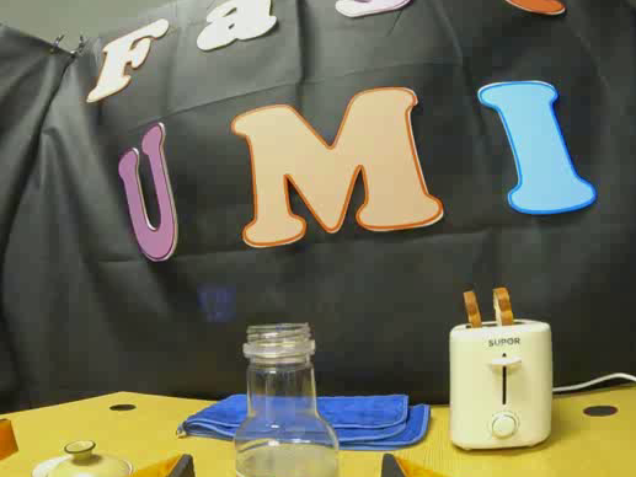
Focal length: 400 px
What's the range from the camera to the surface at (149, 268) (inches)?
around 33.5in

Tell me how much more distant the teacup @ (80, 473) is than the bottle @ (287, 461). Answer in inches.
around 2.0in

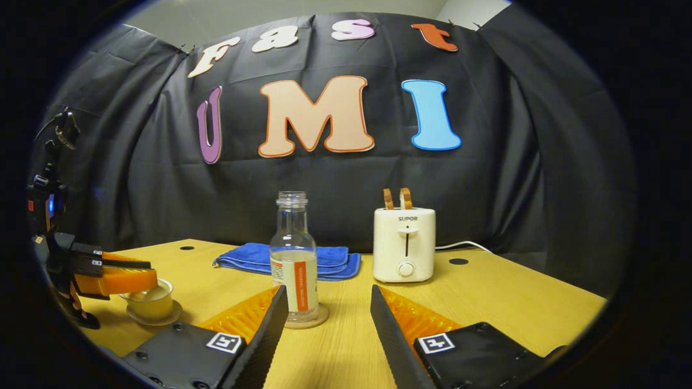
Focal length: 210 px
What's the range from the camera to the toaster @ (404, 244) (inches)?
around 14.9in

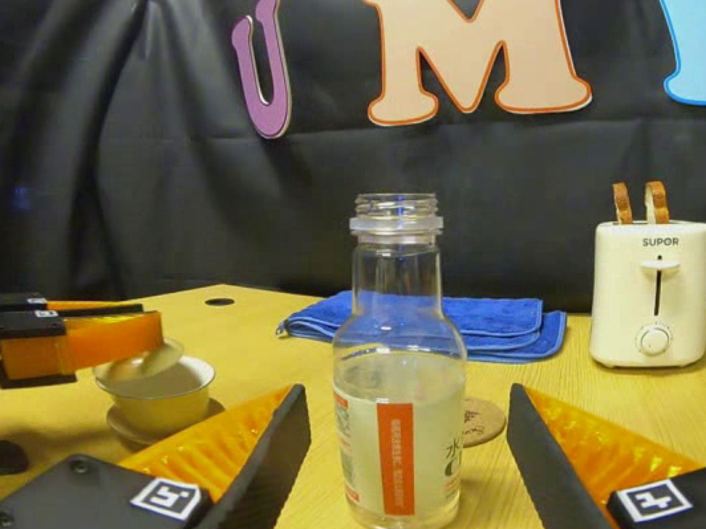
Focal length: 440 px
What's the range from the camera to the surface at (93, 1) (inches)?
around 31.2in

